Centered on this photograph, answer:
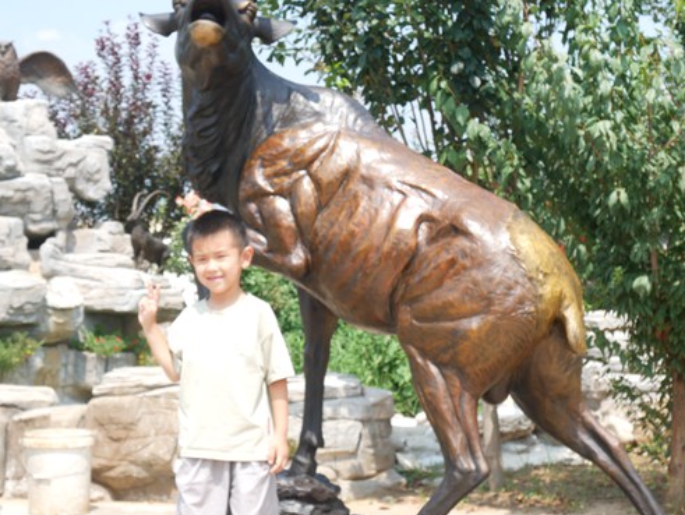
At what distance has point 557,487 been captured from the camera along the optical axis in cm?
886

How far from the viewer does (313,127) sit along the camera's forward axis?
4614 millimetres

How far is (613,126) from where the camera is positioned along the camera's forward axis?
23.6ft

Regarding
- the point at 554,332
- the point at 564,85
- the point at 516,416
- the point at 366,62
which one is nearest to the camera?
the point at 554,332

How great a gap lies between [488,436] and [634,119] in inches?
113

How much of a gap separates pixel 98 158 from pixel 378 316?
12.6m

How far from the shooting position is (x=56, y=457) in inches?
305

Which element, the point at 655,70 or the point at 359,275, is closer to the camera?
the point at 359,275

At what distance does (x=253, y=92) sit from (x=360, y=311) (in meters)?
0.98

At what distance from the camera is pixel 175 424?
838 centimetres

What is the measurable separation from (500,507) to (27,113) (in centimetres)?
971

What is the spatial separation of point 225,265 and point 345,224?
0.49 meters

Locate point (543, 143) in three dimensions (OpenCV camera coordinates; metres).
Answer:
(1.31, -0.75, 7.71)

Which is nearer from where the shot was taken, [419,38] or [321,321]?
[321,321]

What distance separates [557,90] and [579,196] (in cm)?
97

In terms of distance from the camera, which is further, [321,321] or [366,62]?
[366,62]

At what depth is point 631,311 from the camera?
25.3 feet

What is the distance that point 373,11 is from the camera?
326 inches

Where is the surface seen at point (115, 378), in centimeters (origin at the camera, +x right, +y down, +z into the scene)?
(-167, 89, 871)

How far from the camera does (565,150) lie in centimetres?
754

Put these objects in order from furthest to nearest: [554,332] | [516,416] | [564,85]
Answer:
[516,416] → [564,85] → [554,332]

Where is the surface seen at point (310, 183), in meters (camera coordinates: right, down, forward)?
(-0.12, -0.28, 4.51)

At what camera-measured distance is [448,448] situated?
4216mm
